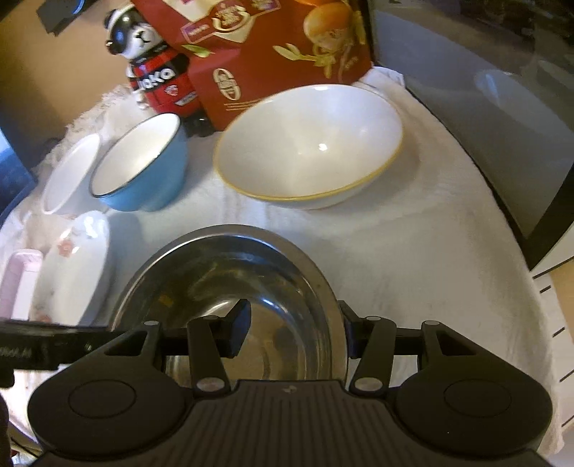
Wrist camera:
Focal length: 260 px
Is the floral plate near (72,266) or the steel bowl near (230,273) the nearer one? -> steel bowl
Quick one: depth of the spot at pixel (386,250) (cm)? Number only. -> 17.7
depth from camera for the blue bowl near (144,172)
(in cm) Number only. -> 23.0
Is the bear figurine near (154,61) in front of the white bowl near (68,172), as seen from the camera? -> Yes.
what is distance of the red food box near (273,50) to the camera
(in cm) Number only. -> 25.3
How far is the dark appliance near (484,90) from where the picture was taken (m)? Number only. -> 0.135
